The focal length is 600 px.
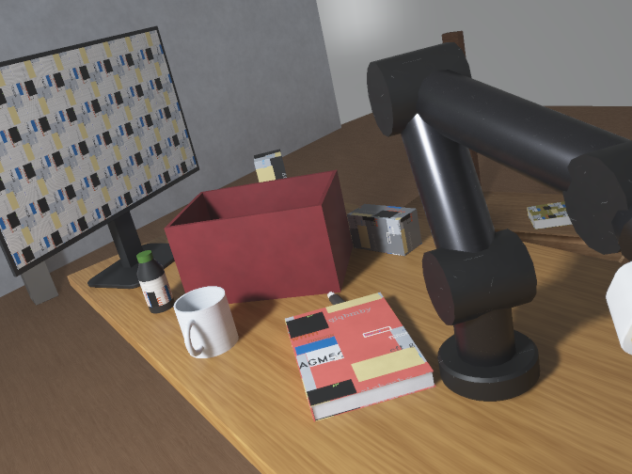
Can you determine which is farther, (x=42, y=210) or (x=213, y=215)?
(x=213, y=215)

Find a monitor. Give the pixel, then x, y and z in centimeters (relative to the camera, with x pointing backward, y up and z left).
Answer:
(71, 146), at (-123.3, 19.1, 51.6)

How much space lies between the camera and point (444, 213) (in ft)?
2.335

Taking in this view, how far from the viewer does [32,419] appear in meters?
2.568

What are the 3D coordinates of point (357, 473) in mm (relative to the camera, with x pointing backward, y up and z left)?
(-670, -265, -47)

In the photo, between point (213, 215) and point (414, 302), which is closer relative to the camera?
point (414, 302)

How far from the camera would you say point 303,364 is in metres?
0.846

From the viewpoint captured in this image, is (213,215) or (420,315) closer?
(420,315)

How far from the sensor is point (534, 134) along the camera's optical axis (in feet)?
1.967

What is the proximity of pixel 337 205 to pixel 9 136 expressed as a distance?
63.8 cm

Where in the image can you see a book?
(355,356)

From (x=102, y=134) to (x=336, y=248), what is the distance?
24.06 inches

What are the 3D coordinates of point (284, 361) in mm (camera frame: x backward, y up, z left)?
(-908, -190, 48)

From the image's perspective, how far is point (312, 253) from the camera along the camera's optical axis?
1.056 metres

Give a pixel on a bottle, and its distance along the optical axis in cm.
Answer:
(154, 283), 113.4 cm

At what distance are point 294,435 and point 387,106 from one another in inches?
16.66

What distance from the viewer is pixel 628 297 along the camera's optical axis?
0.421 metres

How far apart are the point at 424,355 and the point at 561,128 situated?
388 millimetres

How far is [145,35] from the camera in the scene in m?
1.431

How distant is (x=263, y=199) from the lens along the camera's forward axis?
124.1cm

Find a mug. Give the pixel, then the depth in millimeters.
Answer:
(206, 323), 942 millimeters
